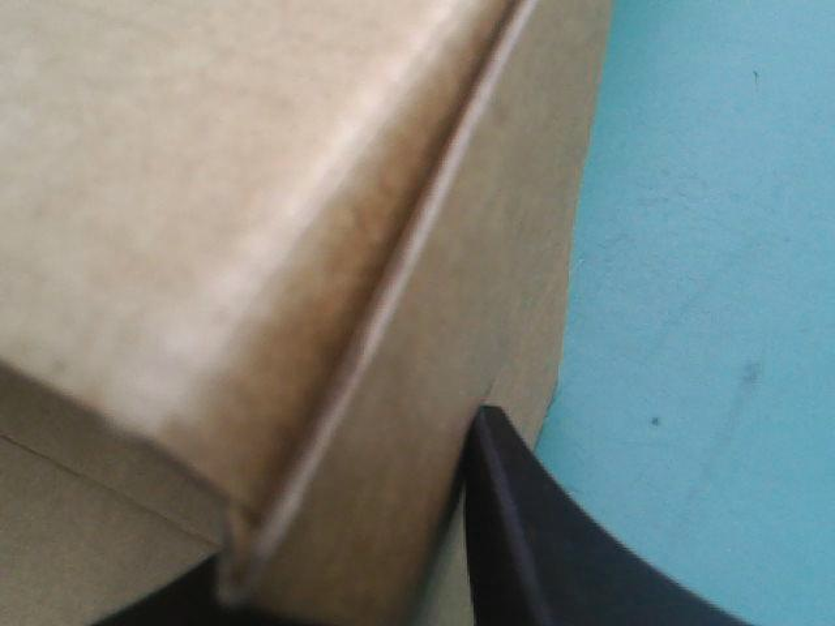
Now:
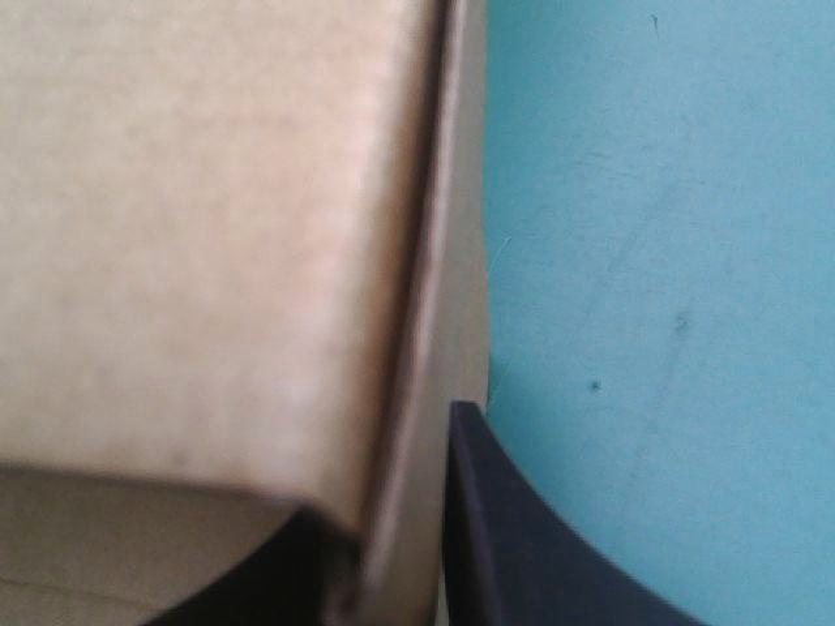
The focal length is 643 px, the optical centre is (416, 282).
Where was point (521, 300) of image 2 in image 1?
[588, 323]
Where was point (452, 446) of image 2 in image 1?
on the gripper
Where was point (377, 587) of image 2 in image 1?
on the gripper
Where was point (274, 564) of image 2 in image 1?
on the gripper
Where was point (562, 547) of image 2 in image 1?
on the gripper
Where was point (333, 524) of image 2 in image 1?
on the gripper
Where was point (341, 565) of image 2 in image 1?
on the gripper
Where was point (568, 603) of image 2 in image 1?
on the gripper
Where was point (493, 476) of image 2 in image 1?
on the gripper
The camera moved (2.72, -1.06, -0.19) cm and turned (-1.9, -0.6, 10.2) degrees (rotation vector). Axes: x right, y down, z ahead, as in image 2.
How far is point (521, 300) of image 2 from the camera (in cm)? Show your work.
Same point in image 1: (588, 323)
Lens distortion: small
With the camera's turn undone = (588, 323) rotated by (1.9, 0.6, -10.2) degrees = (598, 270)
Shift in x = 598 − 521 = 77 px
Pixels from centre = 598 − 416 = 182 px
Depth = (focal length × move right − pixels from centre × move ahead) ÷ shift = (643 × 2.72 − 182 × (-0.19)) ÷ 77 = (1748.96 − (-34.58)) ÷ 77 = 1783.54 ÷ 77 = 23.2 cm
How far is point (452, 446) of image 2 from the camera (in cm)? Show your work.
Same point in image 1: it moves with the camera, so can't triangulate
Estimated depth ≈ 10.2 cm
